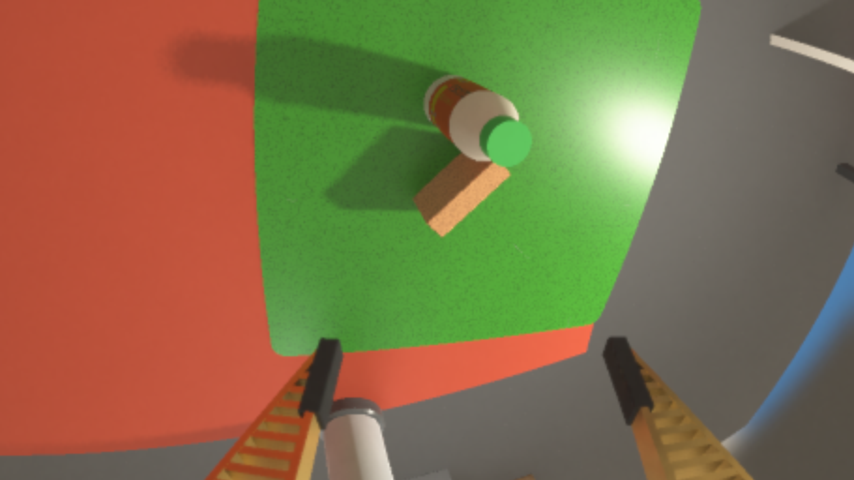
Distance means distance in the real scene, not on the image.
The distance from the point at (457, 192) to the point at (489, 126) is 0.09 metres.
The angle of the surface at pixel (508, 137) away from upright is 90 degrees.
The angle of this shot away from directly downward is 35 degrees.
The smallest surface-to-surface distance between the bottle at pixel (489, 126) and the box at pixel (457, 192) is 0.02 metres.
